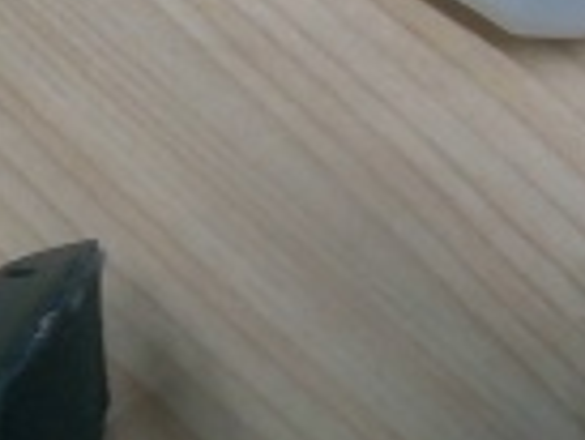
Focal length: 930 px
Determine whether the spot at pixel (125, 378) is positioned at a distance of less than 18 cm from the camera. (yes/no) Yes
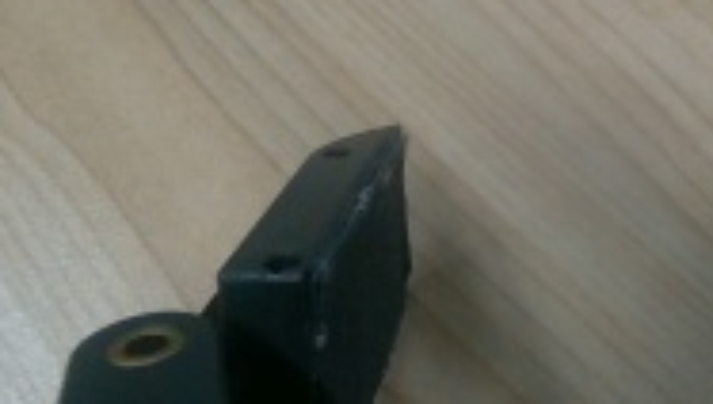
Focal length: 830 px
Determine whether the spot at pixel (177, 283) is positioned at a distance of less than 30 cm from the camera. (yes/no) Yes
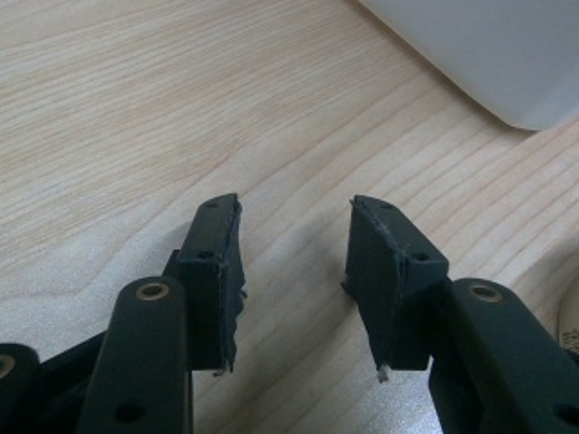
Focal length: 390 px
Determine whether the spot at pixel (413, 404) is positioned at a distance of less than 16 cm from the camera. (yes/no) Yes
